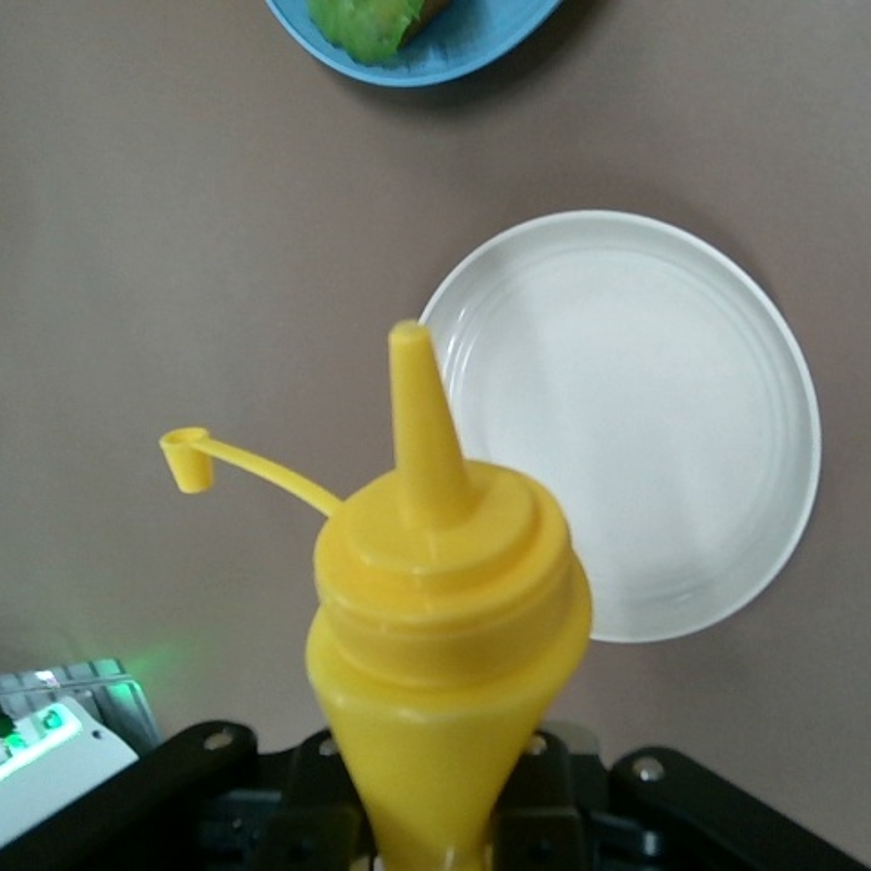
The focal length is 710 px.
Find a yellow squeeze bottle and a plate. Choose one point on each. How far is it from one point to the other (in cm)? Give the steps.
Yellow squeeze bottle: at (450, 626), depth ~ 8.8 cm
Plate: at (619, 367), depth ~ 32.6 cm
Difference across the image ~ 7.5 cm
Depth difference = 32.6 - 8.8 = 23.8 cm
Straight-line distance = sqrt(difference across the image**2 + depth difference**2) = sqrt(7.5**2 + 23.8**2) = 25.0 cm
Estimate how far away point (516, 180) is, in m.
0.33
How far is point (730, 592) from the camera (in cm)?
30.8
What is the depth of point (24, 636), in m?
0.62
